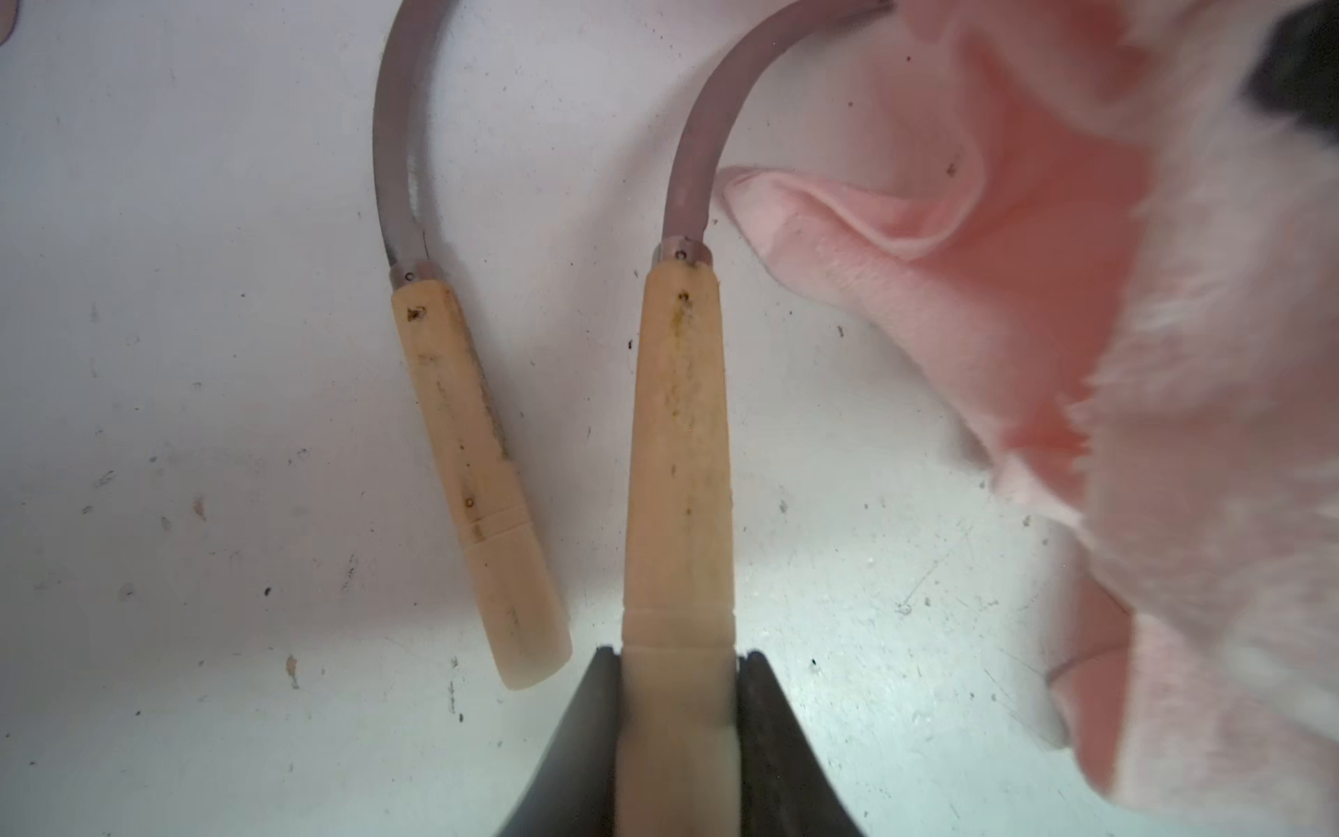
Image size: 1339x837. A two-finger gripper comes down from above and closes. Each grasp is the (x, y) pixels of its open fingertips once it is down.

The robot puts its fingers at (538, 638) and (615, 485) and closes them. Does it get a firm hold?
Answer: No

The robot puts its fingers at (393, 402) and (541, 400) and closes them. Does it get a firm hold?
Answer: Yes

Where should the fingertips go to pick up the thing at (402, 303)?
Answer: [[394, 379], [510, 335]]

